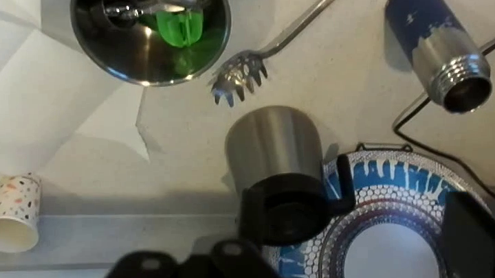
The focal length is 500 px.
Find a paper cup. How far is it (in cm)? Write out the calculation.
Position in the image: (18, 200)
Opposite edges: (6, 252), (10, 176)
Apparent size = √((10 − 6)² + (252 − 176)²) = 76 px
Actual size ≈ 10.9 cm
Distance from the camera = focal length × actual size ÷ apparent size = 500 × 10.9 ÷ 76 = 71.7 cm
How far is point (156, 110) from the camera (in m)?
0.643
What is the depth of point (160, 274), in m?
0.112
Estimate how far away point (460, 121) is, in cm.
70.7
